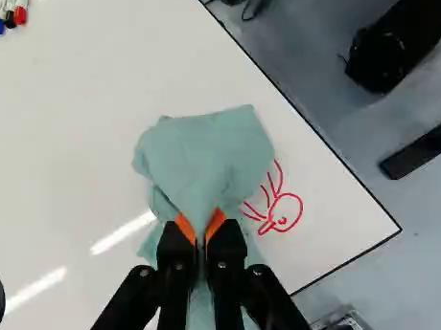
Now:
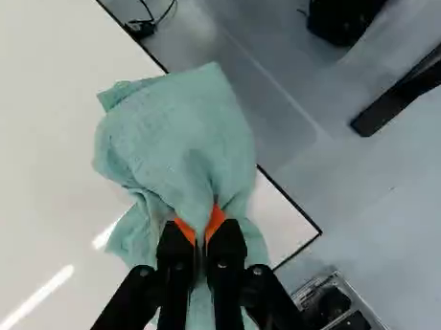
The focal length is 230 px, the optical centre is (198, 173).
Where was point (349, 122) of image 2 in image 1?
[379, 163]
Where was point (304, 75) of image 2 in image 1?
[338, 113]
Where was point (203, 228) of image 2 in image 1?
moved
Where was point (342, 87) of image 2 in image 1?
[374, 130]
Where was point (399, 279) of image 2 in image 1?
out of view
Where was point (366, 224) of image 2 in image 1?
[387, 267]
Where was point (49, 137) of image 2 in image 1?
[146, 119]
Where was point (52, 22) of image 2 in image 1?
[165, 26]
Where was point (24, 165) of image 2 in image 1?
[117, 140]
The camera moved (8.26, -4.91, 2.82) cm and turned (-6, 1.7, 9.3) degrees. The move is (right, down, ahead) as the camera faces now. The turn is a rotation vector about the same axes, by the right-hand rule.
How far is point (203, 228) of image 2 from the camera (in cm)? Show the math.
Same point in image 1: it moved, so can't triangulate
Depth ≈ 14.3 cm
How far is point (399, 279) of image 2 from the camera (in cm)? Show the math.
Same point in image 1: out of view, so can't triangulate
Depth ≈ 82.1 cm
